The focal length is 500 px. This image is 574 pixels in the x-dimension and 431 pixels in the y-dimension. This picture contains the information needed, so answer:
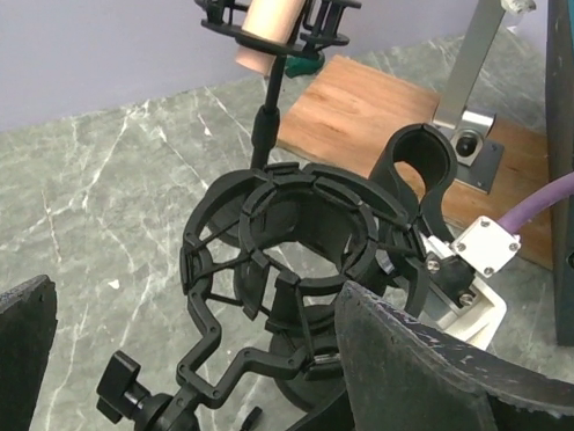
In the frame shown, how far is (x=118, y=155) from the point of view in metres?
0.601

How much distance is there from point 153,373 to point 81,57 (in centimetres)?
39.3

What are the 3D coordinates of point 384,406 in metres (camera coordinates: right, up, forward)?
(0.021, -0.041, 0.110)

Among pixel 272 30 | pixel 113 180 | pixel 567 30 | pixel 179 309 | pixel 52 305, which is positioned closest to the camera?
pixel 52 305

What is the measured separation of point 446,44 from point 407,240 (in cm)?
74.3

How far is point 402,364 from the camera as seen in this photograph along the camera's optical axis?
101 millimetres

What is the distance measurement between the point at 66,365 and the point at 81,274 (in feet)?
0.325

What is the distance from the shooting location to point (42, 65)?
1.872 ft

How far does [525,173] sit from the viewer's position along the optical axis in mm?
681

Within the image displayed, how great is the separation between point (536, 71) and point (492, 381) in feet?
2.947

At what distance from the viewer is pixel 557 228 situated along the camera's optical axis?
1.688ft

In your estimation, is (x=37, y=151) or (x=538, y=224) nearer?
(x=37, y=151)

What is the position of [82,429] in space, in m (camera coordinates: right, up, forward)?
(-0.173, -0.182, 0.399)

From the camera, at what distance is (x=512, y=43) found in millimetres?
910

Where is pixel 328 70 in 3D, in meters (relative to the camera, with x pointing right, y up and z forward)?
(0.057, 0.214, 0.759)

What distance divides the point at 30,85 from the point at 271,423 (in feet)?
1.574

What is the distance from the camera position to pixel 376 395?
115 millimetres

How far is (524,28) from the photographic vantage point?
0.958 m

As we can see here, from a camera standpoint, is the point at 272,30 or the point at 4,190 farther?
the point at 4,190

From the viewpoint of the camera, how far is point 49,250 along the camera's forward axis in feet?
1.642

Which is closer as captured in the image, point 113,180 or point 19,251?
point 19,251

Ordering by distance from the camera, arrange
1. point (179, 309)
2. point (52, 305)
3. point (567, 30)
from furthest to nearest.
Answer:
point (179, 309), point (567, 30), point (52, 305)

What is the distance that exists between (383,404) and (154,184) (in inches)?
20.10
